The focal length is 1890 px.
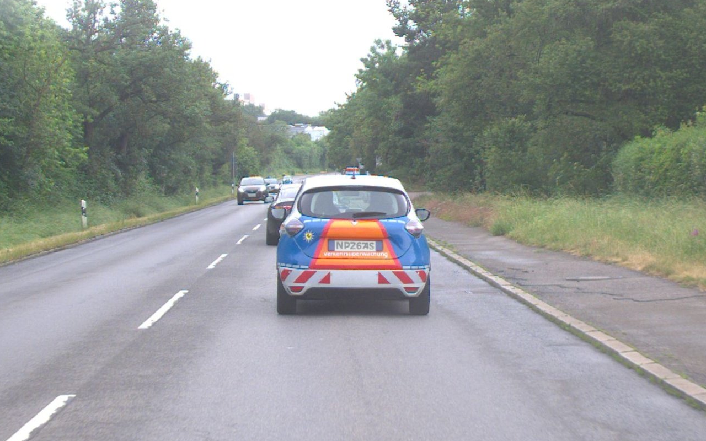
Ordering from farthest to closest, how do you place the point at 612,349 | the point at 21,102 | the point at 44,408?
the point at 21,102 → the point at 612,349 → the point at 44,408

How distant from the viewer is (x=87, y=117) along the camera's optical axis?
71.1 meters

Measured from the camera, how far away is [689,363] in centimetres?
1493

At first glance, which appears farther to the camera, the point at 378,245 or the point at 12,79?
the point at 12,79

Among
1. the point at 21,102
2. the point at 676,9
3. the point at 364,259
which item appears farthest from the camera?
the point at 21,102

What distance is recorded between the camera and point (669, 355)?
15.4 m

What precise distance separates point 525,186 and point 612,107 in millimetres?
5230

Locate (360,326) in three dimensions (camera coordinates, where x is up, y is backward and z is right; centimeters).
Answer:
(-107, -1929, 8)

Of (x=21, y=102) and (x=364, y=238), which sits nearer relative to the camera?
(x=364, y=238)

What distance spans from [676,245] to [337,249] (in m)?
12.0

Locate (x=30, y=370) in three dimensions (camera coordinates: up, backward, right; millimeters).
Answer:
(-1205, -15317, -2613)

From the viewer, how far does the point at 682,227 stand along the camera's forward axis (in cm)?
3608

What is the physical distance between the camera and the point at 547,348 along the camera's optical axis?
16.9 metres

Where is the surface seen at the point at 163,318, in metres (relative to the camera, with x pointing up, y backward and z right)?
(-1.03, -20.07, -2.01)

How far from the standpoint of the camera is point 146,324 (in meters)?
19.5

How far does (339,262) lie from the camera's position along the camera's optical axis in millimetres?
19780

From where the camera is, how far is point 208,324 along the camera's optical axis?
19186 mm

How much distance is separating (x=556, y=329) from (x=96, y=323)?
483cm

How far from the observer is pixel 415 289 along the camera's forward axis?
1979cm

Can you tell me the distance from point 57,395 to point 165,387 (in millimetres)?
835

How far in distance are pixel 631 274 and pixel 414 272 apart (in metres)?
7.34

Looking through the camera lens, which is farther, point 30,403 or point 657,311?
point 657,311

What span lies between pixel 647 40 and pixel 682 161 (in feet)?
25.2
